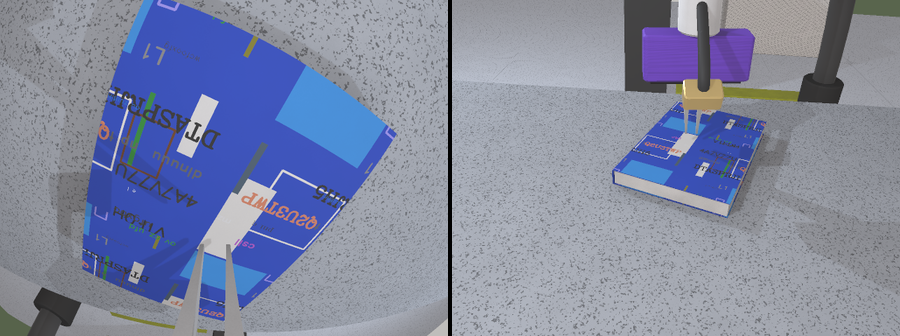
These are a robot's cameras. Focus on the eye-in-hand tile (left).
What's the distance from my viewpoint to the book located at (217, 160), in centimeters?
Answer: About 14 cm
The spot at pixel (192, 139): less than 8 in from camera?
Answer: Yep
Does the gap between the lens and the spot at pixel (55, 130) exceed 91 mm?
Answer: Yep
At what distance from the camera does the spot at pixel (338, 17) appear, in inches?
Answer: About 4 in
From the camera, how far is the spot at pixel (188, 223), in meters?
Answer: About 0.16 m
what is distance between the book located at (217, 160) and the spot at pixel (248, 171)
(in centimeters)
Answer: About 2 cm
